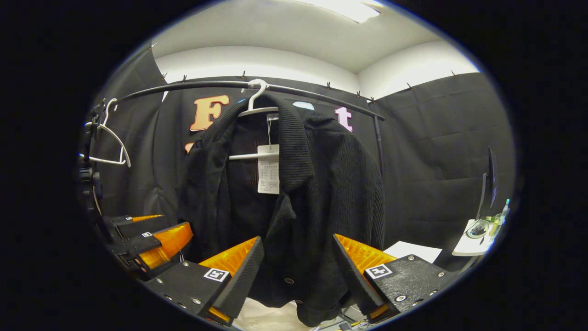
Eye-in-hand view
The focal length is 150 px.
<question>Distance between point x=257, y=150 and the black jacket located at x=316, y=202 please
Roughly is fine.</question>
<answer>roughly 0.15 m</answer>
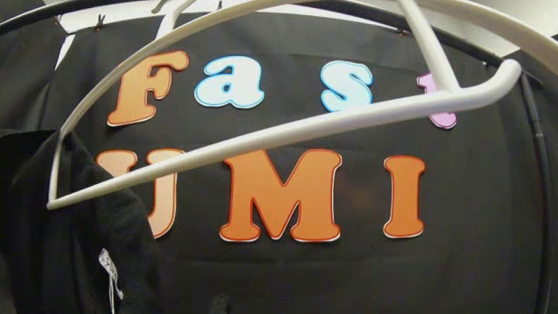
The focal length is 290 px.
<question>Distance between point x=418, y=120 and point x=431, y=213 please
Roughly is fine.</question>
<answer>roughly 0.41 m</answer>
